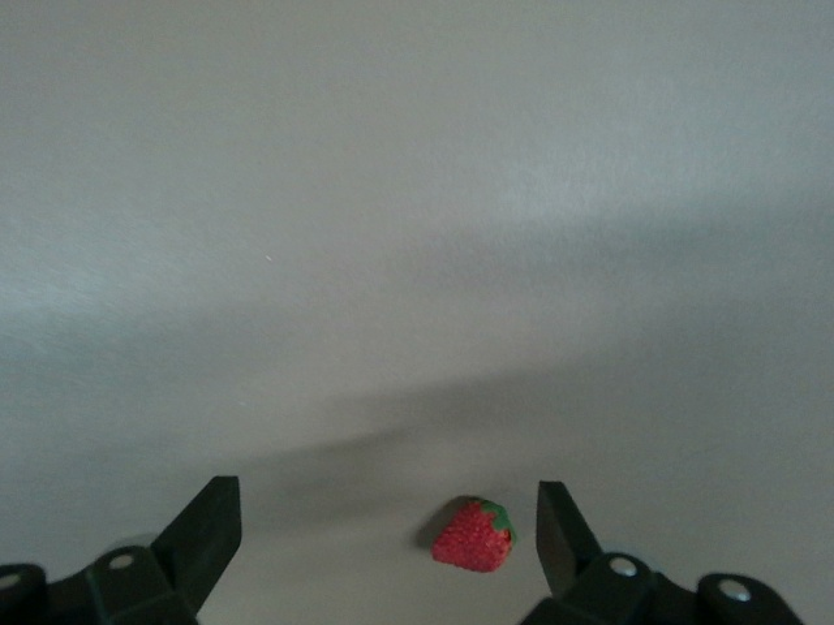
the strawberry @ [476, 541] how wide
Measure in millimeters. 30
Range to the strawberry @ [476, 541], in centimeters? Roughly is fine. 23
